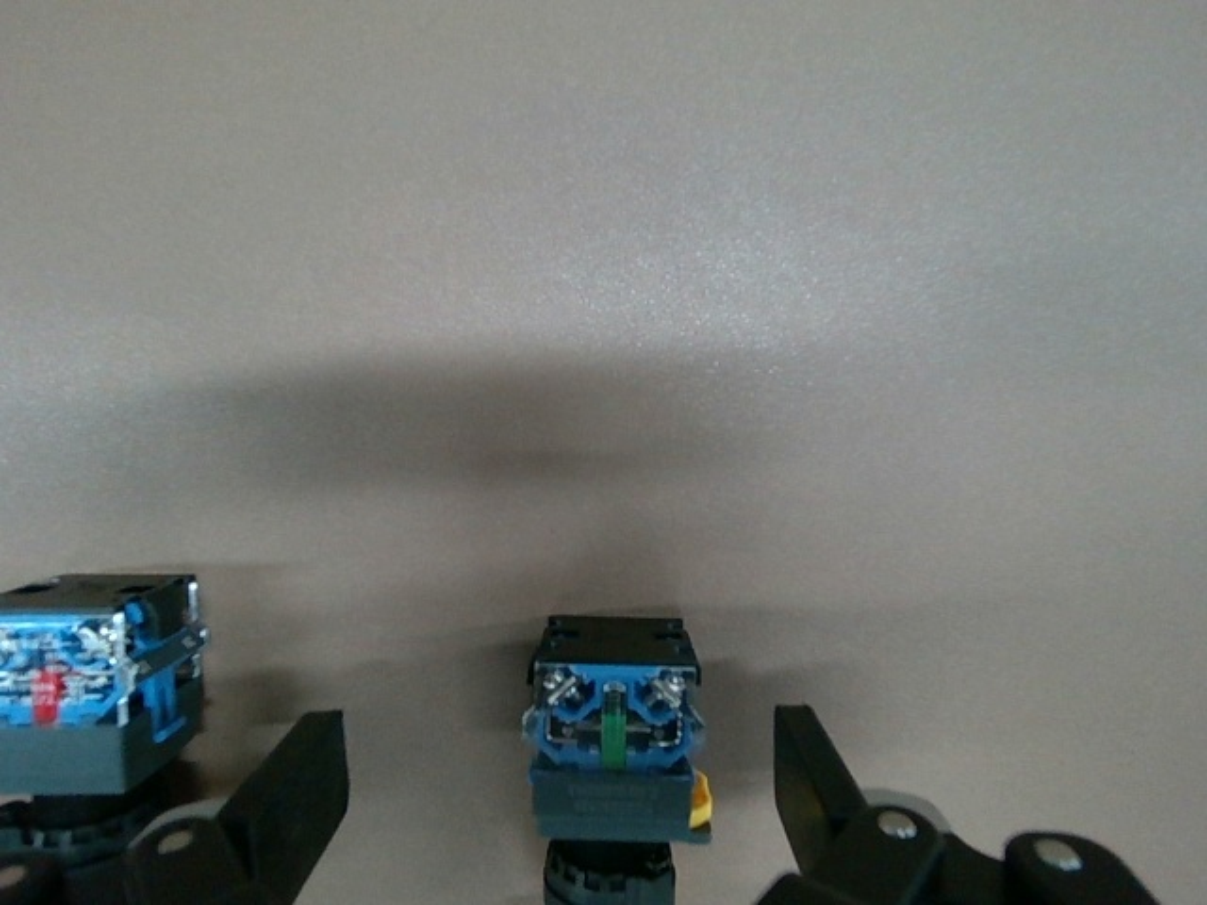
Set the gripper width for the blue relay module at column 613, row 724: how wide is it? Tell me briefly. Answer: Close to 1.5 in.
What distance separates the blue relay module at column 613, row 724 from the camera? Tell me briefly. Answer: Maybe 5.9 in.
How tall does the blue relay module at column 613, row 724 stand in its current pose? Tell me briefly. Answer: I'd say 1.1 in.
